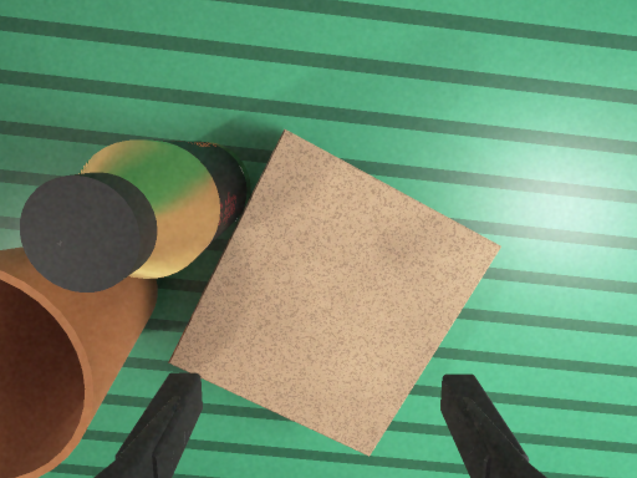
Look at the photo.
- What depth does the camera see the bottle seen at 127,219 at, in cm? Digits only.
= 11.4
- Has point 336,462 got more than 20 cm of space between it and the camera?
= yep
- Estimate depth: the cup seen at 15,365. (Unit: cm) Digits only.
= 21.9
- Depth of the box seen at 331,295 from the viewer, in cm? Digits only.
= 21.2
- How far away does point 307,260 sit from the point where this was shot, in cm? Digits only.
= 20.9
- Could you estimate how far point 375,47 is from the camera, in cm? Digits only.
= 23.7
- What's the z-distance of point 361,357 from the camera, in cm? Digits only.
= 21.8
- Depth reading at point 92,102, in cm? Digits only.
= 24.2
